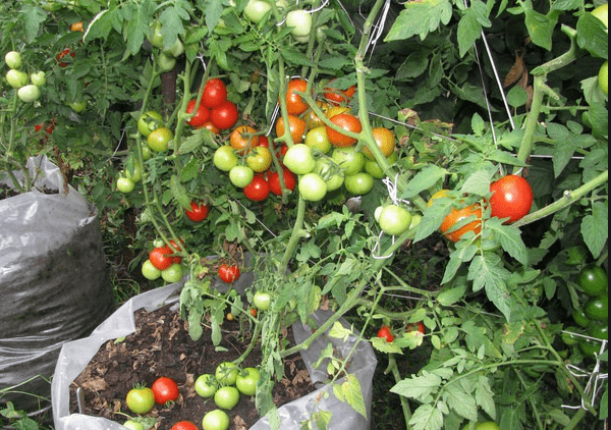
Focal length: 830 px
gripper opening for the red tomato near (510, 198): 5.8 centimeters.
the thick green stem near (564, 200) grasp width: 1.3 centimeters.
the green leaf near (491, 280) est. width: 4.6 centimeters.
true length of the yellow-orange tomato near (460, 217): 5.4 centimeters.
